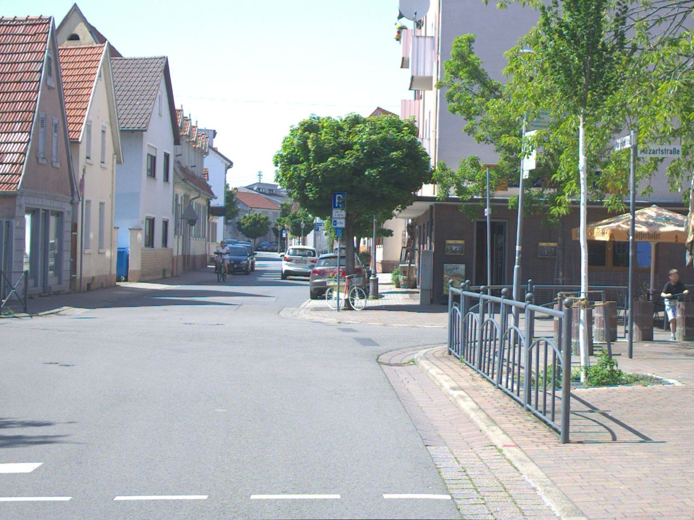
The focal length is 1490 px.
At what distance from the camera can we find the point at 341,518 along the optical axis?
799 centimetres

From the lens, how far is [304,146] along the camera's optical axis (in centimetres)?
3870

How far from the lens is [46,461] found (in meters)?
10.3

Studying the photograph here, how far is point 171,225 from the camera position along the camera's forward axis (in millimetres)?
61720

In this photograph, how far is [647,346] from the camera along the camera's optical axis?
2174cm

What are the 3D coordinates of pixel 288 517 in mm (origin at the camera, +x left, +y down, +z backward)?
(312, 1365, -7927)

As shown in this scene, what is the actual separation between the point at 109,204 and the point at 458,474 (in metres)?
39.5

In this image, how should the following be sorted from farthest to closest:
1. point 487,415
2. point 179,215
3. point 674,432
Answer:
1. point 179,215
2. point 487,415
3. point 674,432

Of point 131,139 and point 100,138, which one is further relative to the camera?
point 131,139

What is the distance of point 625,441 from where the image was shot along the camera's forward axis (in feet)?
36.0

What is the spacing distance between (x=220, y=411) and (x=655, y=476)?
533cm

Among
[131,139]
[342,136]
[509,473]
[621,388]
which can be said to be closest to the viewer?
[509,473]

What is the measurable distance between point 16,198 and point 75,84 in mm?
5593

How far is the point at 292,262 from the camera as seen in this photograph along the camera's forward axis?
67.9 m

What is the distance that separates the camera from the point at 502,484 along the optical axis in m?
9.14

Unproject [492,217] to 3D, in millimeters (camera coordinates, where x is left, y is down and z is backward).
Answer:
(-3943, -1148, -40302)

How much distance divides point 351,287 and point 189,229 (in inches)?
1212

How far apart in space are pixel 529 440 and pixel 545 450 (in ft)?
2.24

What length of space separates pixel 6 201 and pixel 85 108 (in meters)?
8.47

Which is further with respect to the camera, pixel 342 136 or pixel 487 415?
pixel 342 136

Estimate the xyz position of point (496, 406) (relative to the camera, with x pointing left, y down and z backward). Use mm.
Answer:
(-1356, 1319, -13450)

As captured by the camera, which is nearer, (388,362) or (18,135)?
(388,362)

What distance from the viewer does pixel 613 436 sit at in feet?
36.9
